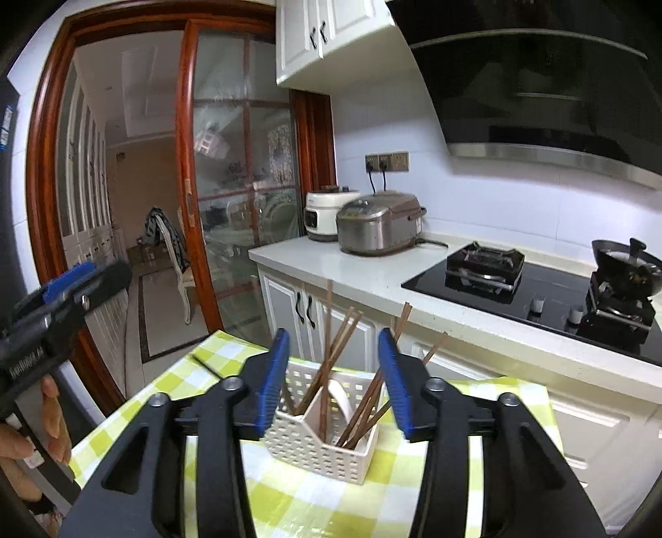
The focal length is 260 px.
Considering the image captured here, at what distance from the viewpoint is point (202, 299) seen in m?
1.150

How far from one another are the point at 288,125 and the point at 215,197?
60.7 cm

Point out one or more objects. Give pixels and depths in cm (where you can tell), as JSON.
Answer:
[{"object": "checked tabletop", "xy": [289, 497]}, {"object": "basket", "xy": [318, 446], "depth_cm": 23.7}, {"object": "chopsticks", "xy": [325, 386], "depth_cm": 27.8}]

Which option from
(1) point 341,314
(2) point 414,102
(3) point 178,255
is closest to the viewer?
(1) point 341,314

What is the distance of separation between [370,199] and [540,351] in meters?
0.734

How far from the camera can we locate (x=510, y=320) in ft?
1.403

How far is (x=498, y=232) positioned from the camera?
845 mm

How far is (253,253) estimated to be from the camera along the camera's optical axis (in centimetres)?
112.6

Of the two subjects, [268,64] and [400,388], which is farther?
[268,64]

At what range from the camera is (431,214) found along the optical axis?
105.7 cm

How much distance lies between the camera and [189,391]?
43.2 centimetres

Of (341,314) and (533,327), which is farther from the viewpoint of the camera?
(341,314)

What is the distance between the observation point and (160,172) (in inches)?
155.67

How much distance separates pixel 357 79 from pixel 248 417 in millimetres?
1398

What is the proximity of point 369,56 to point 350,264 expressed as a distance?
0.867 m

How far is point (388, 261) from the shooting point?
2.788 ft

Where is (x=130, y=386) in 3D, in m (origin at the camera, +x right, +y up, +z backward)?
(-1.430, -0.795, -1.246)

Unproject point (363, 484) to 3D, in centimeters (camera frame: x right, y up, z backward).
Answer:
(4.1, -28.6, -25.8)
